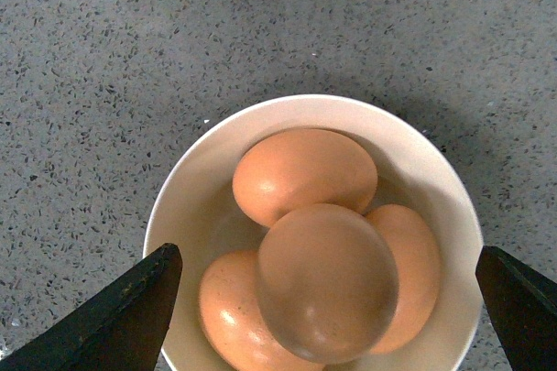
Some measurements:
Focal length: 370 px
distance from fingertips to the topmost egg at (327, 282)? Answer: approx. 0.3 inches
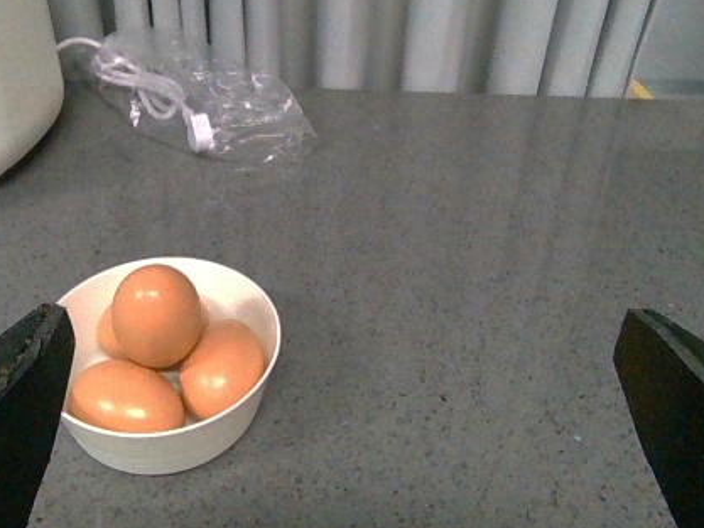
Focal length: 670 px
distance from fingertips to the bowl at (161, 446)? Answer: approx. 8.5 inches
